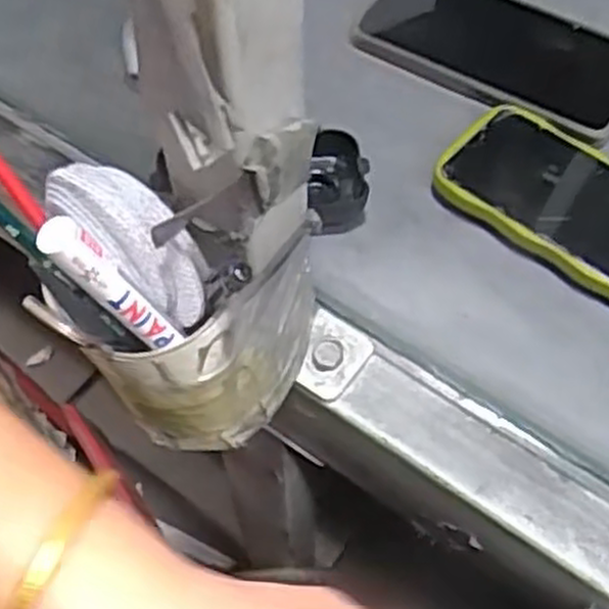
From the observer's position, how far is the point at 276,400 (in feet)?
1.339

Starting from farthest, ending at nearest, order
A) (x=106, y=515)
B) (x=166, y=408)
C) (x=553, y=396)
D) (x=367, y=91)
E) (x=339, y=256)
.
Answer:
(x=367, y=91) > (x=339, y=256) > (x=553, y=396) > (x=166, y=408) > (x=106, y=515)

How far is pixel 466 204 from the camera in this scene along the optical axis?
0.456m

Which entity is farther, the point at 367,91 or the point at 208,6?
the point at 367,91

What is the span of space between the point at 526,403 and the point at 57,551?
0.270 meters

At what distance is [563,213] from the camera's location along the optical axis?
46.6cm

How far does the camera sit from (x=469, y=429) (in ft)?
1.303

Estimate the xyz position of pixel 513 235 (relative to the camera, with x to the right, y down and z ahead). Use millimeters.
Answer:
(109, -35, 447)

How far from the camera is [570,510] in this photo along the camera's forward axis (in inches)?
14.76

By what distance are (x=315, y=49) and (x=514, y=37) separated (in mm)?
122

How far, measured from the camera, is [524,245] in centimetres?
44.7

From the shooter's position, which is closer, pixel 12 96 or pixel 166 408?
pixel 166 408

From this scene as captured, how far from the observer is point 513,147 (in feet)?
1.581

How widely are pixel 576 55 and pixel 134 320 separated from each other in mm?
344

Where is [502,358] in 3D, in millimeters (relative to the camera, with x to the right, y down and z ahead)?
(101, 28, 427)

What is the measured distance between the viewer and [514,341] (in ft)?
1.424

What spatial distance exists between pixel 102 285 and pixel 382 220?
0.692 ft

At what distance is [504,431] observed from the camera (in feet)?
1.304

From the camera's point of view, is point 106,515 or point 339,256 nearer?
point 106,515

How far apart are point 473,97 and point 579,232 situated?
11.0cm

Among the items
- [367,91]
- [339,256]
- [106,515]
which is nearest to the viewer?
[106,515]

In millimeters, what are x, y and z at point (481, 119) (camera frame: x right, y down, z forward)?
(101, -104, 495)

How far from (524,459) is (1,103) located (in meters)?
0.378
